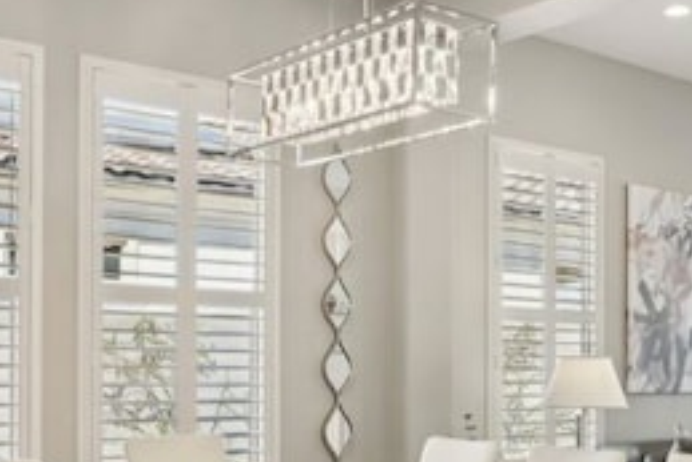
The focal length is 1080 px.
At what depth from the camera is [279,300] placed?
4.84m

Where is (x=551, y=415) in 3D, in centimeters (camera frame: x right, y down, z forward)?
(113, 101, 577)

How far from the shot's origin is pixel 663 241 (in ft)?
21.3

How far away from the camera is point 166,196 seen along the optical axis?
4.59 meters

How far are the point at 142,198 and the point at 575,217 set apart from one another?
262 centimetres

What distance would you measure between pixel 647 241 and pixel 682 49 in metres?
1.12

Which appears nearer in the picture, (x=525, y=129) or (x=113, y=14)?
(x=113, y=14)

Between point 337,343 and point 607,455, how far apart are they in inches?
71.7

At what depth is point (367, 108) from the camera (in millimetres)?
3171

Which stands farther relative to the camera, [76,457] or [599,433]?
[599,433]

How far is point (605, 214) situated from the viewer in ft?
20.4

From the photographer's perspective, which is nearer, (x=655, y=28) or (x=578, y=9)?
(x=578, y=9)

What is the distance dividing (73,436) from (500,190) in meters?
2.58

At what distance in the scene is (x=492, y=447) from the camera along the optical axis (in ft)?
12.3

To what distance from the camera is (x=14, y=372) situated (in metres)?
4.12

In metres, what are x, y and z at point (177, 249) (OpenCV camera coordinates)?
(-0.70, 0.09, 4.58)

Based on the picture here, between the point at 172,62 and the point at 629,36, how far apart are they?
265cm

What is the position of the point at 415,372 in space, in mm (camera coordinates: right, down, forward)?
(336, 683, 5140)

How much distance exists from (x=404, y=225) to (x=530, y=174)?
967mm

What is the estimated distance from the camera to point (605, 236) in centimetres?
620

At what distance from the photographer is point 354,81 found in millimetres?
3232
